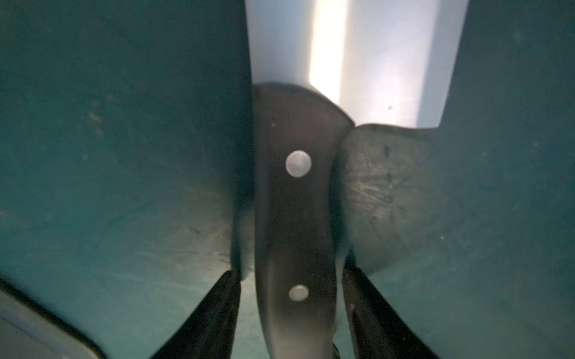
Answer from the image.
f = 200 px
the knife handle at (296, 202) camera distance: 7 centimeters.
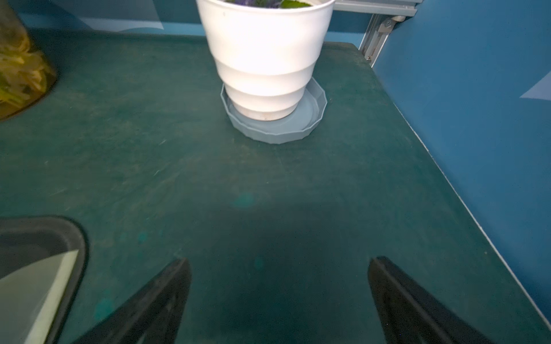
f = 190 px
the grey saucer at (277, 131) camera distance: 24 centimeters.
